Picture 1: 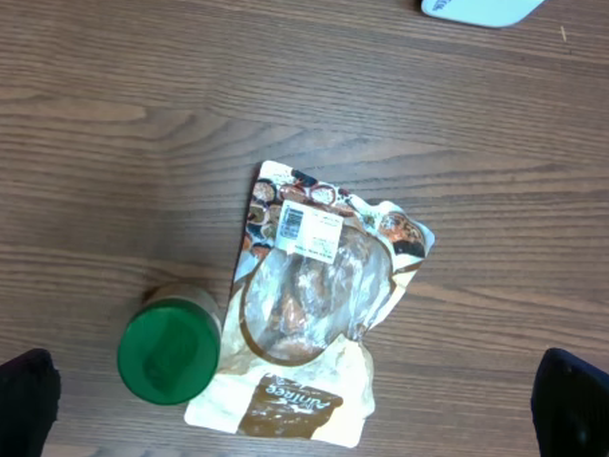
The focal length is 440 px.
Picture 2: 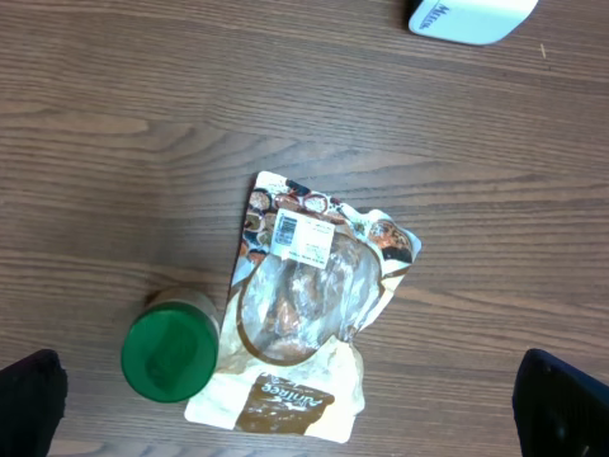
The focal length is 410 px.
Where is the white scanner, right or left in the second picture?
Right.

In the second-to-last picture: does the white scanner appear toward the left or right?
Right.

